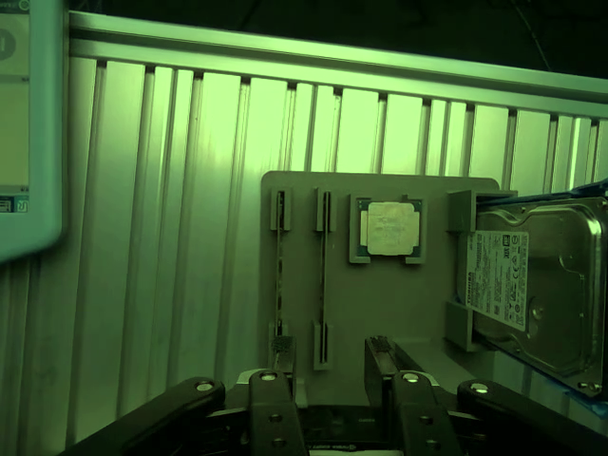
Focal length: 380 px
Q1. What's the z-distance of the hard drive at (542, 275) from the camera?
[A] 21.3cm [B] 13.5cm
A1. A

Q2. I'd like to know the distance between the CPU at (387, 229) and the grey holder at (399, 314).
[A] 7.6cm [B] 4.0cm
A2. A

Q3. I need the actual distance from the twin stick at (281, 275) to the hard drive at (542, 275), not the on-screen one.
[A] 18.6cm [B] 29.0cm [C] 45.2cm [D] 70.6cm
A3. A

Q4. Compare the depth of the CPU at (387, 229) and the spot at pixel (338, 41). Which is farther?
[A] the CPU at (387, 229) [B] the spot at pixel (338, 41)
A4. B

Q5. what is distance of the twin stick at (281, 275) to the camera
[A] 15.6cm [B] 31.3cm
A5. B

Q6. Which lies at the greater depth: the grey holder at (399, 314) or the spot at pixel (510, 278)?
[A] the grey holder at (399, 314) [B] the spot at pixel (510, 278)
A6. A

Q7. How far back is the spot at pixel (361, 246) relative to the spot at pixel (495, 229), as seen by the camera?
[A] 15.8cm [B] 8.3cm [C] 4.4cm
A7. C

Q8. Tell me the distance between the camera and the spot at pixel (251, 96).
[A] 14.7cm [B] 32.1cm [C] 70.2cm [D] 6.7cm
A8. B

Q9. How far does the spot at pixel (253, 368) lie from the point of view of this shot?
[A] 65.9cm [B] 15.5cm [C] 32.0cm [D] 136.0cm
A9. C

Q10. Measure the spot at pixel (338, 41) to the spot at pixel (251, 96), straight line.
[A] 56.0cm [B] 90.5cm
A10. B

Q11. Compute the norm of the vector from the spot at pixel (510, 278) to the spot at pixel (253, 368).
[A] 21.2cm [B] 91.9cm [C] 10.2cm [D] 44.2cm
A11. A

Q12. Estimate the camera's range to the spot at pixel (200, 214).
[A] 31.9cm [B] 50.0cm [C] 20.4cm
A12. A

